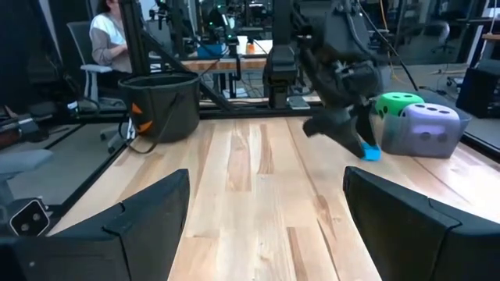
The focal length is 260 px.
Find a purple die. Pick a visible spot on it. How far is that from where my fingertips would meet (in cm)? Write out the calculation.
Where the fingertips would meet: pixel (272, 181), depth ≈ 10.9 cm
Purple die: pixel (431, 120), depth ≈ 45.9 cm
Ahead = object depth - fingertip depth = 45.9 - 10.9 = 35.0 cm
Right of the fingertips ≈ 32.4 cm
Down from the fingertips ≈ -5.0 cm
Total distance = √(ahead² + right² + down²) = √(35.0² + 32.4² + (-5.0)²) = 48.0 cm
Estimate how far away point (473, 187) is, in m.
0.40
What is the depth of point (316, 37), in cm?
37.2
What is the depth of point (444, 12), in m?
4.19
